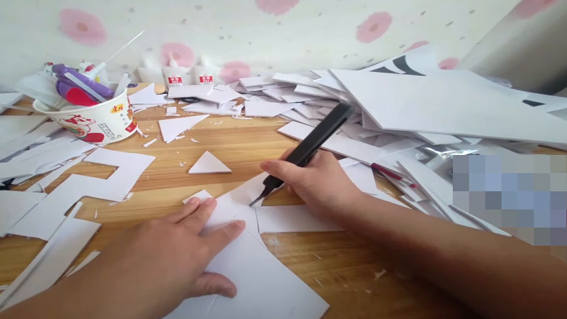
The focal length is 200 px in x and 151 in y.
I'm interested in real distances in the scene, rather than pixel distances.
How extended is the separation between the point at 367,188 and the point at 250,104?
301 millimetres

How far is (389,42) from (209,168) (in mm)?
610

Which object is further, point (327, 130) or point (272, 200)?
point (272, 200)

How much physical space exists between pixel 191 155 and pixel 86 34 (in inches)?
15.06

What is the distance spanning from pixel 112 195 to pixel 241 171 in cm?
17.4

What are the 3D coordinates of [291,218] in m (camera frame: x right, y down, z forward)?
(0.007, 0.092, 0.253)

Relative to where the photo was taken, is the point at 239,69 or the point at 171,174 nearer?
the point at 171,174

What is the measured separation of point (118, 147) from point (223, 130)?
18.1 centimetres

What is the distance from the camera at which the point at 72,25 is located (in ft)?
0.895

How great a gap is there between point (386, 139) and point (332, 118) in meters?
0.226

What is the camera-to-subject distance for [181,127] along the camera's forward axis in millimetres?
342

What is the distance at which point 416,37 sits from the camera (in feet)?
1.895

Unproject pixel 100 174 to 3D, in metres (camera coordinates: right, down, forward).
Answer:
(-0.250, 0.030, 0.231)

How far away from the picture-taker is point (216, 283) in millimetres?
168

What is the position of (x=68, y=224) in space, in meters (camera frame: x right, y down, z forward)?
(-0.232, 0.097, 0.176)

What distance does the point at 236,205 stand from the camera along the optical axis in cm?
24.5

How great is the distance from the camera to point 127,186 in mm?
229

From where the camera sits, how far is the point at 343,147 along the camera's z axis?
1.176 ft

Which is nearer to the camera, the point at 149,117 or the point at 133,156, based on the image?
the point at 133,156

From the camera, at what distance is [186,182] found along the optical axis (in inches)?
10.11

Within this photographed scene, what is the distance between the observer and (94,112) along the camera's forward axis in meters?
0.221

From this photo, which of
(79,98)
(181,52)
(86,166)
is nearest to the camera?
(79,98)

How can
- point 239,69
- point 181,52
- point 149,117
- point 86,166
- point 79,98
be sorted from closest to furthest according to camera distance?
1. point 79,98
2. point 86,166
3. point 149,117
4. point 181,52
5. point 239,69
